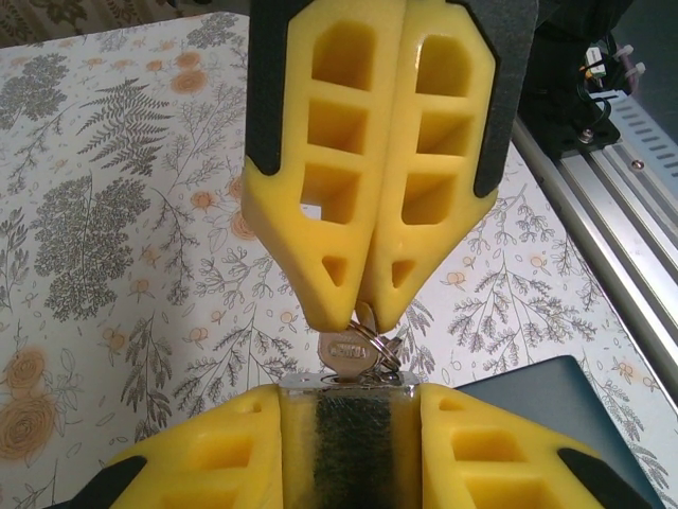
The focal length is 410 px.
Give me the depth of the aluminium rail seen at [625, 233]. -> 33.8 centimeters
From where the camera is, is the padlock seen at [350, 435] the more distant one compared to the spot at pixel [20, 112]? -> no
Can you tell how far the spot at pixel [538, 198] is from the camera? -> 35.8 centimeters
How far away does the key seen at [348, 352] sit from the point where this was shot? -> 9.2 centimeters
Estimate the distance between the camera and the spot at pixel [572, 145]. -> 38.0 centimeters
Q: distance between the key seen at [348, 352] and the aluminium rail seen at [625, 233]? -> 34.0 centimeters
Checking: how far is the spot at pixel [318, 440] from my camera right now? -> 8.1 centimeters
